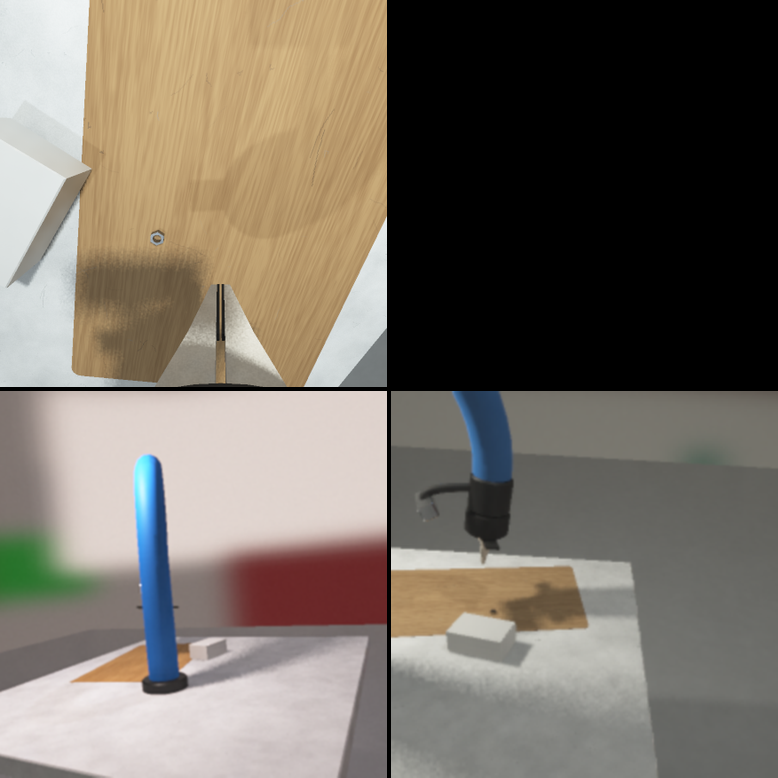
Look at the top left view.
you're the gripper. is the nut at (155, 240) less than 50 mm from your fingertips?
No
Tell me the gap between the fingertips and the box at (16, 196).
Right now, the box at (16, 196) is 123 mm from the gripper tips.
